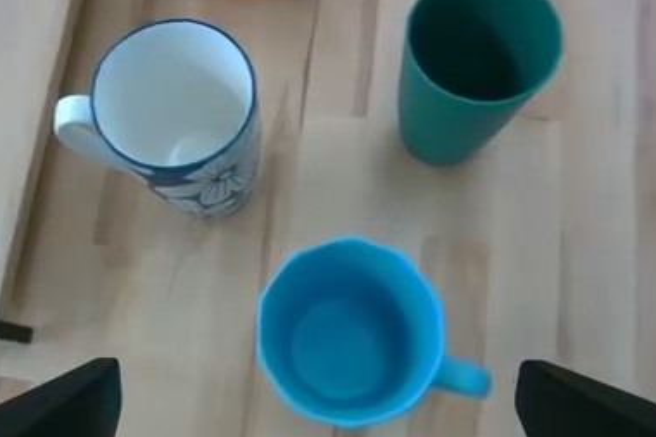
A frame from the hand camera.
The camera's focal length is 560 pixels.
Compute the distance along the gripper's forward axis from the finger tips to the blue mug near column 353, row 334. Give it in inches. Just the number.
8.7
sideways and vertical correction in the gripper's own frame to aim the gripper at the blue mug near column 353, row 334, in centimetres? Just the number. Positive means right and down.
[4.0, 9.2]
